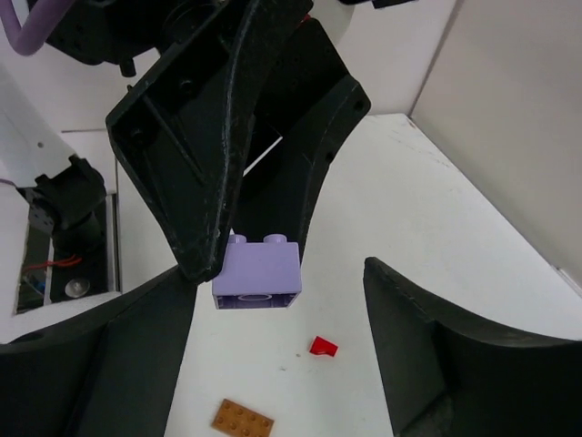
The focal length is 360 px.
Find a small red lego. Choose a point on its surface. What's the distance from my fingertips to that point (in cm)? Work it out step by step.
Where the fingertips would meet: pixel (280, 267), depth ≈ 14.9 cm
Small red lego: pixel (322, 346), depth ≈ 46.5 cm
Forward = object depth − fingertip depth = 46.5 − 14.9 = 31.6 cm
Right of the fingertips ≈ 4.4 cm
Down from the fingertips ≈ 14.3 cm
Total distance = √(forward² + right² + down²) = √(31.6² + 4.4² + 14.3²) = 35.0 cm
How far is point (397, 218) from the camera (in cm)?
66.5
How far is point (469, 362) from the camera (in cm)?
6.0
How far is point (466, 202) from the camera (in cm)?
72.1
